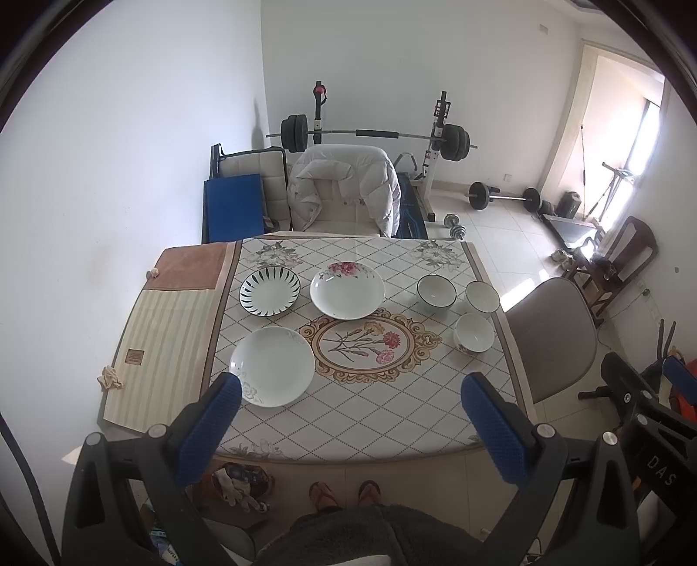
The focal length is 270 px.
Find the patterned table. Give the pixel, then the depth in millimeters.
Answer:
[370,418], 520 millimeters

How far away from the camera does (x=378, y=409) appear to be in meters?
0.53

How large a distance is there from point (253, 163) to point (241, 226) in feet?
1.09

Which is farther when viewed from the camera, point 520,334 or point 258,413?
point 520,334

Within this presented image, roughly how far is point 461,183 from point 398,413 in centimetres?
253.8

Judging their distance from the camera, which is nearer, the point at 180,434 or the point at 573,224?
the point at 180,434

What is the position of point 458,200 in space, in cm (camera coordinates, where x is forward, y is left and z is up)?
(232.8, -106.3, 92.2)

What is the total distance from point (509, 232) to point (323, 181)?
70.93 inches

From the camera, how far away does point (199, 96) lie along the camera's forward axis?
2.643 ft

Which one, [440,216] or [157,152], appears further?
[440,216]

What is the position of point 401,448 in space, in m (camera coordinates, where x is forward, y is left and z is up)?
(0.480, -0.109, -0.316)

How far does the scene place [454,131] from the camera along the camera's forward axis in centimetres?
161.0

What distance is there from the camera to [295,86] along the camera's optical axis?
164.2cm

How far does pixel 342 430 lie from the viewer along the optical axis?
0.50 meters

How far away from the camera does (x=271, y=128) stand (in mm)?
1937

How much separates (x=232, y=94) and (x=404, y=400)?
5.617ft

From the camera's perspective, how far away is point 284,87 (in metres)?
1.64

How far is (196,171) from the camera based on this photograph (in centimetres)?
97.3
